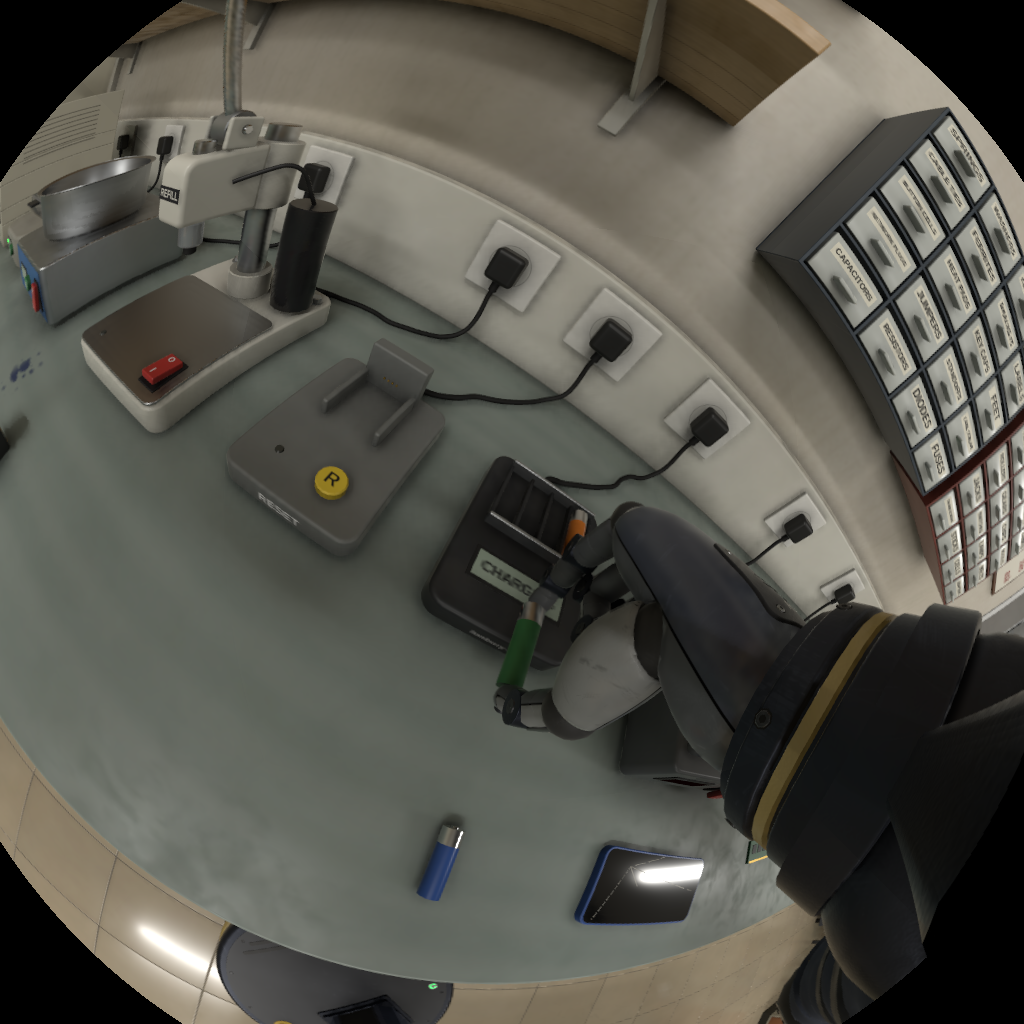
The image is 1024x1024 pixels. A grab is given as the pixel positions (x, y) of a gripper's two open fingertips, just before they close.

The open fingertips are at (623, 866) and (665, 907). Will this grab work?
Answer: No

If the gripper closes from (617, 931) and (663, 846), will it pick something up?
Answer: Yes

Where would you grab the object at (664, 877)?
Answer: [[628, 933], [661, 842]]

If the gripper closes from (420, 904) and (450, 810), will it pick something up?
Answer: Yes

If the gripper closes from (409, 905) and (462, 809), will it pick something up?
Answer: Yes

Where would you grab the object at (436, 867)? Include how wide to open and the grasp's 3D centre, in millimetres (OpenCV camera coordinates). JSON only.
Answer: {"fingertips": [[410, 851], [463, 865]], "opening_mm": 34, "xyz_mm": [-42, 197, 139]}

